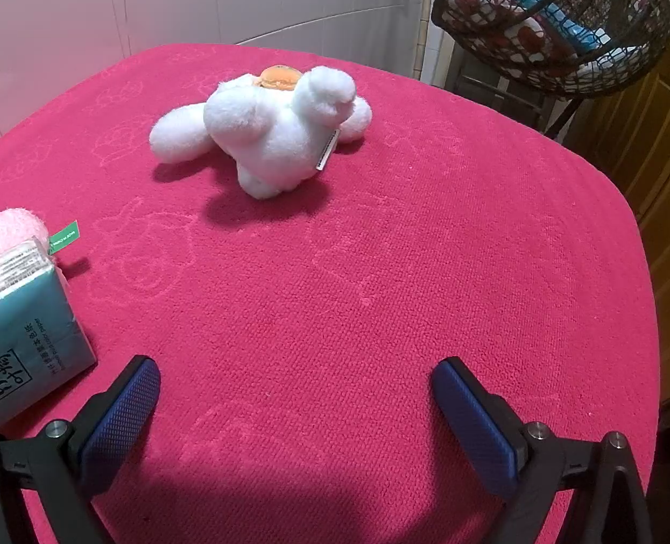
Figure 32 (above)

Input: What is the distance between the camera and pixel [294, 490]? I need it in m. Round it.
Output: approx. 0.09 m
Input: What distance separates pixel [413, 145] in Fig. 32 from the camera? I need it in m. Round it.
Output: approx. 0.21 m
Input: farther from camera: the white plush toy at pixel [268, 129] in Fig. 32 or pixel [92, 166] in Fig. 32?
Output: pixel [92, 166] in Fig. 32
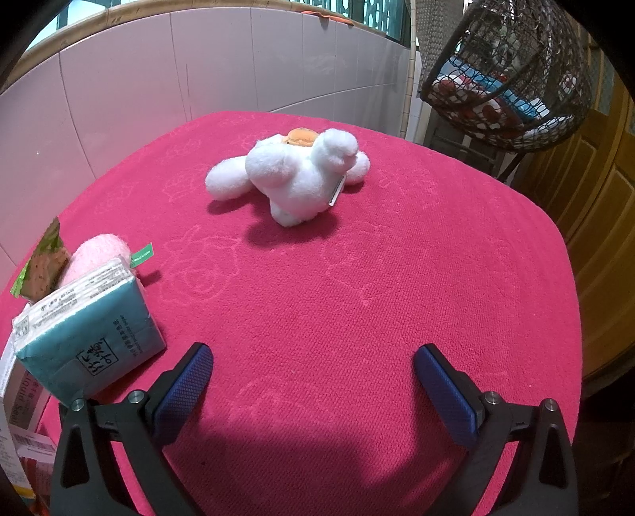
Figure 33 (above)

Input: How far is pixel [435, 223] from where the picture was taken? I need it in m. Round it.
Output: approx. 0.17 m
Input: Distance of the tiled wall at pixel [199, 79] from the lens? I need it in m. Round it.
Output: approx. 0.31 m
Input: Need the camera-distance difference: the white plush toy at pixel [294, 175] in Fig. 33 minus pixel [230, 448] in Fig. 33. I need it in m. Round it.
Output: approx. 0.04 m
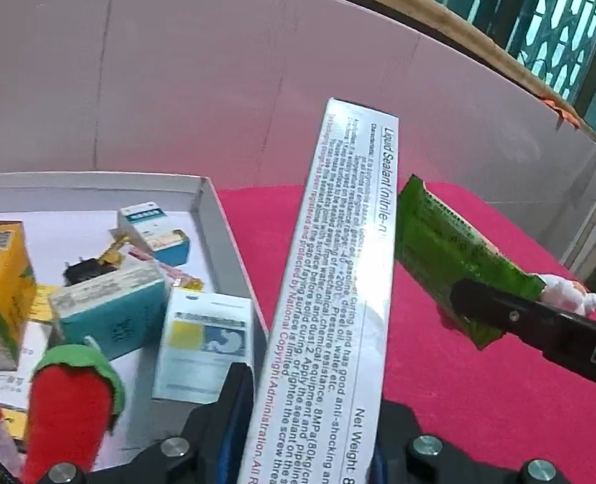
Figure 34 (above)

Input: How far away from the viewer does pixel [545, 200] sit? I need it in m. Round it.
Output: approx. 1.14 m
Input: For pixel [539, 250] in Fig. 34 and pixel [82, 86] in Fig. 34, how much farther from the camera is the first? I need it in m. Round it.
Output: approx. 0.29 m
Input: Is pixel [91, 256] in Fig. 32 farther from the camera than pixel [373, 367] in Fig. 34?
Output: yes
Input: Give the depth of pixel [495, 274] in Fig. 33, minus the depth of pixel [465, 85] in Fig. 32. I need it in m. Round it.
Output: -1.36 m
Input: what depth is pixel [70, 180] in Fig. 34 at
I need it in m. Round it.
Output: approx. 0.32 m
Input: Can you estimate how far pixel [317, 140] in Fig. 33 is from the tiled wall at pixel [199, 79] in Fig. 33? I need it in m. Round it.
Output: approx. 0.40 m
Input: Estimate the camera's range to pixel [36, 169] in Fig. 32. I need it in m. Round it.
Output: approx. 0.17 m
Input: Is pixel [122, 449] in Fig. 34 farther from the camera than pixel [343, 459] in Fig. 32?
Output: yes
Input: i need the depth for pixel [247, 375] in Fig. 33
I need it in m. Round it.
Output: approx. 0.11 m
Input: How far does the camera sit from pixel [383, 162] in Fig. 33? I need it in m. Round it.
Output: approx. 0.23 m
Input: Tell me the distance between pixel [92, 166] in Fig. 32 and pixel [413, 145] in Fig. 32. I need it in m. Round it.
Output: approx. 0.22 m
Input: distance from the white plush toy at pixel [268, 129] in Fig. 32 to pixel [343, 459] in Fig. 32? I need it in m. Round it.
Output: approx. 0.13 m
